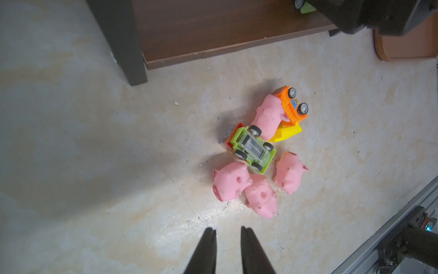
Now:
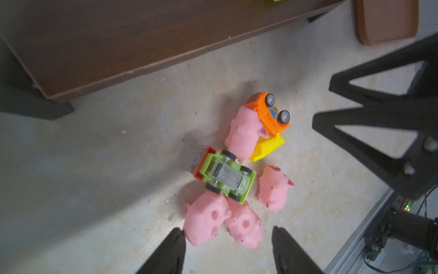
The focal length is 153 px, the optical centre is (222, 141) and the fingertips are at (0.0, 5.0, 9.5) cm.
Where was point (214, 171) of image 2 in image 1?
[243, 141]
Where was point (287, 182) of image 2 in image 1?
[302, 166]
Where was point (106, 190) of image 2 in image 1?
[158, 145]
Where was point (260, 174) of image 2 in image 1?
[277, 159]
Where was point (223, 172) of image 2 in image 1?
[250, 142]
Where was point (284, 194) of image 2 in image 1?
[299, 176]
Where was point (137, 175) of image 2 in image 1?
[181, 139]
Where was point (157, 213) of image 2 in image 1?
[192, 173]
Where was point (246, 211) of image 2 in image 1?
[264, 184]
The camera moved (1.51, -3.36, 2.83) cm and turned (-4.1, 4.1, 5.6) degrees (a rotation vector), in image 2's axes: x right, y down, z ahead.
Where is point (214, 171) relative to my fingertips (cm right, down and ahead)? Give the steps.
Same point in image 1: (243, 141)
Lens distortion: small
Corrected for the turn = (243, 141) rotated by (4.1, -4.1, -5.6) degrees = (231, 129)
Disparity in y = 129 − 171 = -42 px
Pixels from centre = 129 − 141 = -12 px
Depth = (focal length × move down − pixels from centre × move ahead) ÷ disparity = (153 × (-3.36) − (-12) × 2.83) ÷ (-42) = (-514.08 − (-33.96)) ÷ (-42) = -480.12 ÷ (-42) = 11.4 cm
Right of the camera = (x − centre x) × depth ÷ focal length = (214 − 222) × 11.4 ÷ 153 = -0.6 cm
Down from the camera = (y − centre y) × depth ÷ focal length = (171 − 141) × 11.4 ÷ 153 = 2.2 cm
From the fingertips = (right, down, depth) − fingertips = (-0.6, 2.2, 11.4) − (0.0, 5.0, 9.5) = (-0.6, -2.8, 1.9) cm
Between the fingers? no
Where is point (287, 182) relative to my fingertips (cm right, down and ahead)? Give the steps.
Same point in image 1: (302, 166)
Lens distortion: small
Corrected for the turn = (302, 166) rotated by (4.1, -4.1, -5.6) degrees = (289, 147)
Disparity in y = 147 − 182 = -35 px
Pixels from centre = 147 − 141 = 6 px
Depth = (focal length × move down − pixels from centre × move ahead) ÷ disparity = (153 × (-3.36) − 6 × 2.83) ÷ (-35) = (-514.08 − 16.98) ÷ (-35) = -531.06 ÷ (-35) = 15.2 cm
Right of the camera ≈ 6.4 cm
Down from the camera ≈ 3.7 cm
From the fingertips = (right, down, depth) − fingertips = (6.4, 3.7, 15.2) − (0.0, 5.0, 9.5) = (6.4, -1.3, 5.7) cm
Between the fingers? no
